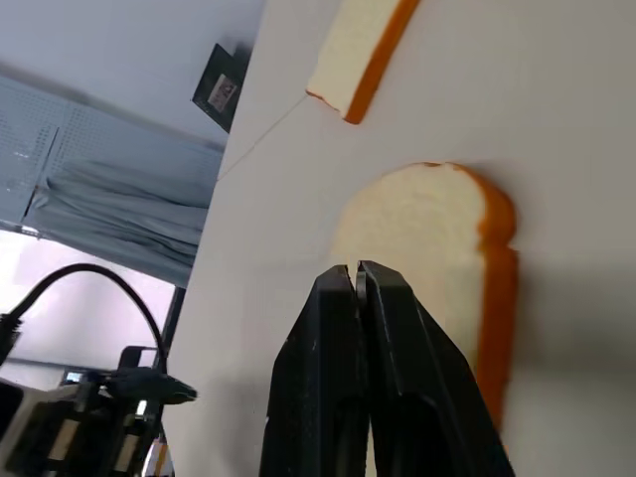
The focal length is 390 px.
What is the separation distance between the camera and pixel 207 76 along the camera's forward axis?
1027 millimetres

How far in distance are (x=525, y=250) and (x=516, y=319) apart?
0.069 feet

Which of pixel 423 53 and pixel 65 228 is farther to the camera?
pixel 65 228

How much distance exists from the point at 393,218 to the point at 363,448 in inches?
4.63

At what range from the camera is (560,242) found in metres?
0.110

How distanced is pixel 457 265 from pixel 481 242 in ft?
0.036

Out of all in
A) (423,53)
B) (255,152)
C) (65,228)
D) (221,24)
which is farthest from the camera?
(65,228)

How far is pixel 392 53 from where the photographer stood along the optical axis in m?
0.233

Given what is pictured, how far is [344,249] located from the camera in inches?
7.86

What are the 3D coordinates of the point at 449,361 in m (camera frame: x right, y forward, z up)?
(0.023, 0.065, -0.021)

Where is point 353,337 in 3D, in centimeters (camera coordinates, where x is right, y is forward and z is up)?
(0.7, 6.8, -1.7)

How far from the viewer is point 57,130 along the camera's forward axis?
1284mm

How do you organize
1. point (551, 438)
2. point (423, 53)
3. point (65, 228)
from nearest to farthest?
point (551, 438), point (423, 53), point (65, 228)

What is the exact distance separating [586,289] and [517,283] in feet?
0.064

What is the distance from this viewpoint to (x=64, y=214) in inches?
49.60

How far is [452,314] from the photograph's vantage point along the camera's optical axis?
0.124 m

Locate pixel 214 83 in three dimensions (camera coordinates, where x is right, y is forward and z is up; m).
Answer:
(-0.269, 1.052, 0.417)

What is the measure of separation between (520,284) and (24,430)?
246mm

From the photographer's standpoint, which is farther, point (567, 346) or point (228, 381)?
point (228, 381)

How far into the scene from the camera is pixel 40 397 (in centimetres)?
21.2

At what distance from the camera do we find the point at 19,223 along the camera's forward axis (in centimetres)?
122.0

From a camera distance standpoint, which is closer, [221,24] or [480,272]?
[480,272]
